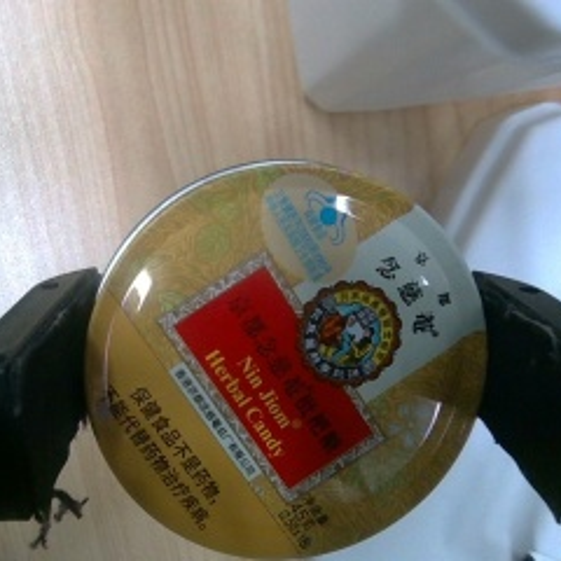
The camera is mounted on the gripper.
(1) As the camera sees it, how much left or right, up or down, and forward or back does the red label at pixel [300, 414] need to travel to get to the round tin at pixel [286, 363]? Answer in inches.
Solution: 0.1 inches left, 0.3 inches up and 0.0 inches back.
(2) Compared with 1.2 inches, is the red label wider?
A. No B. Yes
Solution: A. No
